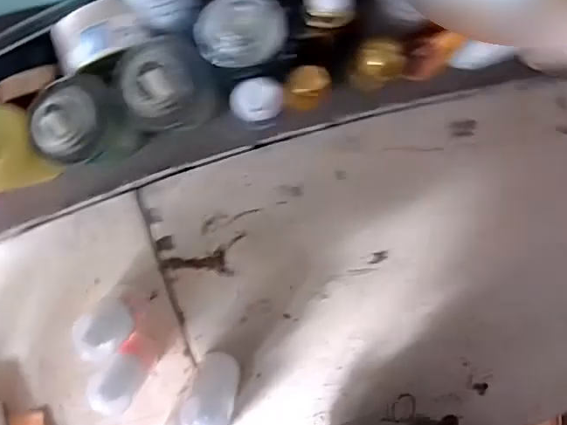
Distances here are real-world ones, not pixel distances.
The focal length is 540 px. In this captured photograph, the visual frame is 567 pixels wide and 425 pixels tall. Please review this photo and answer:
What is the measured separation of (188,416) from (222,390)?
4.7 centimetres

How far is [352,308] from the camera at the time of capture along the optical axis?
1.736 ft

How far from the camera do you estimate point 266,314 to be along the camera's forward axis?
532 millimetres

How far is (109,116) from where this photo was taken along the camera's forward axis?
1.136 ft

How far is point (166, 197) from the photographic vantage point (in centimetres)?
52.9

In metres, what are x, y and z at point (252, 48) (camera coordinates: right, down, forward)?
(-0.019, -0.096, 0.304)

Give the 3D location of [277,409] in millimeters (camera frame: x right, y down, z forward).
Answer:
(-7, 206, 538)

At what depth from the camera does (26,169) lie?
35.8 centimetres

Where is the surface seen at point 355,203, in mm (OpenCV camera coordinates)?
(70, -10, 523)

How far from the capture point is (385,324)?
0.529m

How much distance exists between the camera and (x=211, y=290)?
530mm

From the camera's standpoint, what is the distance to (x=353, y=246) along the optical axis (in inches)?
20.70

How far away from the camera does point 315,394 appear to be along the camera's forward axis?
1.764ft
